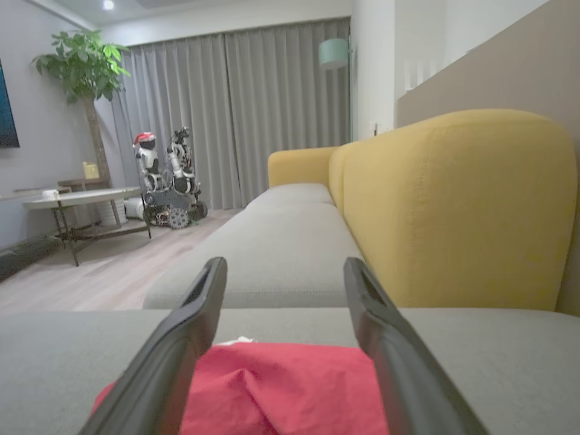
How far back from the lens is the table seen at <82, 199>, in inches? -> Estimated at 76.4 inches.
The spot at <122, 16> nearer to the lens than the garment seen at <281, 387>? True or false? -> false
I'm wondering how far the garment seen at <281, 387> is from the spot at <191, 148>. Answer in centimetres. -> Straight line: 390.9 centimetres.
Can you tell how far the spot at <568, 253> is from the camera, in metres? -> 0.548 metres.
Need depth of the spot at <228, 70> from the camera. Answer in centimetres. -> Looks like 363.5 centimetres.
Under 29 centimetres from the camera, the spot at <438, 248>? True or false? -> false
